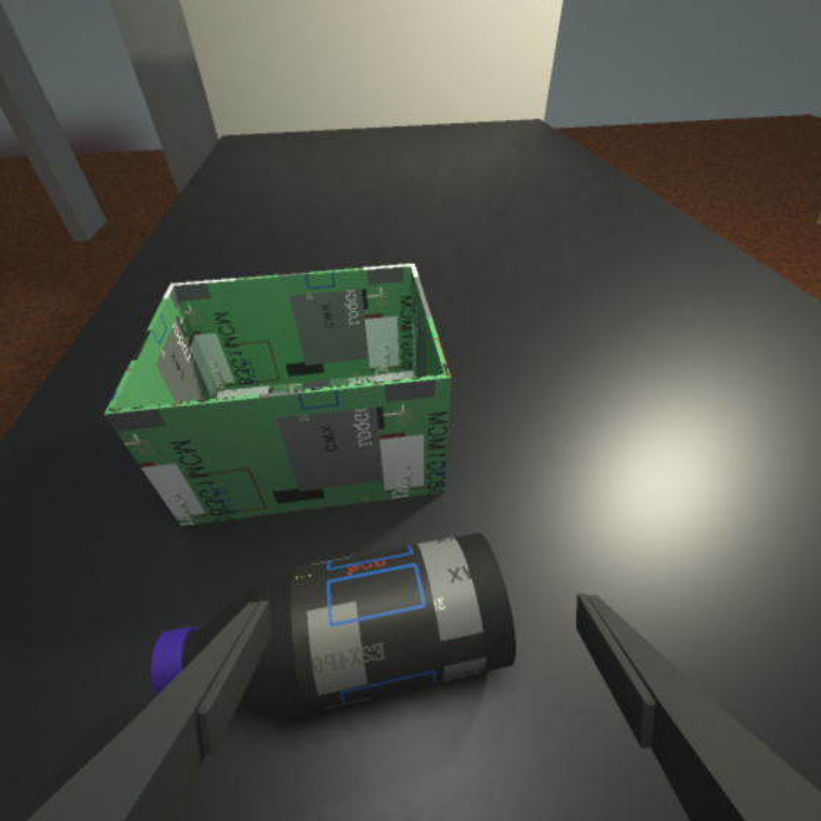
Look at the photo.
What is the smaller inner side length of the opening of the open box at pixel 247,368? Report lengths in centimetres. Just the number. 13.9
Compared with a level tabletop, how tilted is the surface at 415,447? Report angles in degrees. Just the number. 90
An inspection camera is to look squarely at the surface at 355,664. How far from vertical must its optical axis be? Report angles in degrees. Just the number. 50
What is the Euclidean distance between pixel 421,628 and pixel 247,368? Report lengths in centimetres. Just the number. 28.6
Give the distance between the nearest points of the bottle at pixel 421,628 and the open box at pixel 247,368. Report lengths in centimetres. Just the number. 6.1
